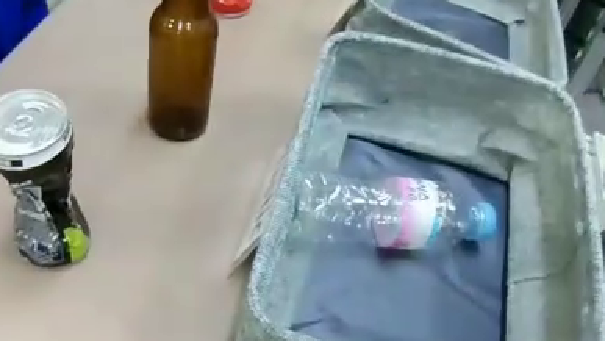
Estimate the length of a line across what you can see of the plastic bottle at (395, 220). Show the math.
Real size ≈ 5.4 cm
Opposite edges: (394, 249), (398, 177)
Size in pixels = sqrt((398 - 394)^2 + (249 - 177)^2) = 72 px
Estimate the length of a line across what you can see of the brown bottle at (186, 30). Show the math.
Real size ≈ 5.1 cm
Opposite edges: (149, 30), (218, 30)
Size in pixels = 218 - 149 = 69 px
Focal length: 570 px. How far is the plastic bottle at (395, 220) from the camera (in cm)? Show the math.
Distance from the camera = focal length * real size / size in pixels = 570 * 5.4 / 72 = 42.8 cm
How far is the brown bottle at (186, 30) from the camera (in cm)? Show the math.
Distance from the camera = focal length * real size / size in pixels = 570 * 5.1 / 69 = 42.1 cm
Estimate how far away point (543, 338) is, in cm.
37.2
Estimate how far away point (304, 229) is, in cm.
41.9
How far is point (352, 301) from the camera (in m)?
0.409
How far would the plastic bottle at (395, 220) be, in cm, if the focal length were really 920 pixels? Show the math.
Distance from the camera = focal length * real size / size in pixels = 920 * 5.4 / 72 = 69.0 cm
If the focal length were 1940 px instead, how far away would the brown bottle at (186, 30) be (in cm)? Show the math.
Distance from the camera = focal length * real size / size in pixels = 1940 * 5.1 / 69 = 143.4 cm
